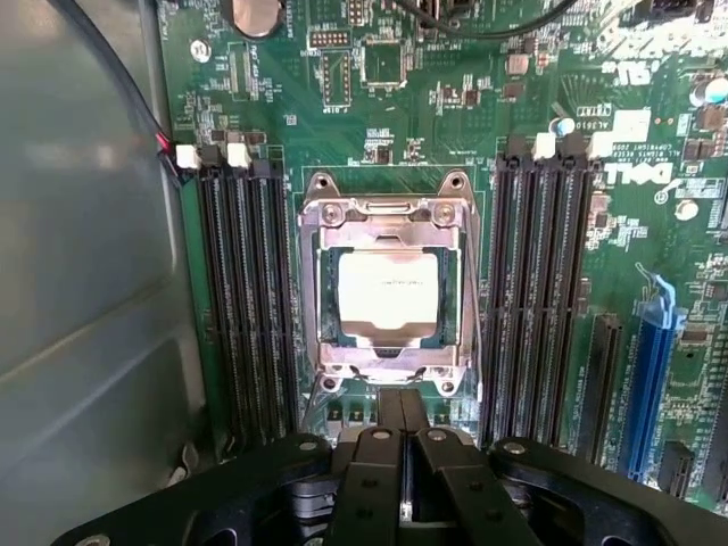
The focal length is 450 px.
[INFO] dist the cpu at (387, 290) to pixel (555, 188): 80 millimeters
[INFO] pixel (132, 152) depth from viewpoint: 166 millimeters
[INFO] pixel (510, 31) z distance from camera: 158 millimeters
[INFO] the cpu at (387, 290) depth value: 193 millimeters
[INFO] pixel (178, 338) range from camera: 203 millimeters
[INFO] nearer of pixel (669, 502) and pixel (619, 418): pixel (669, 502)
[INFO] pixel (225, 214) range from camera: 193 millimeters
[INFO] pixel (555, 188) z distance from camera: 179 millimeters
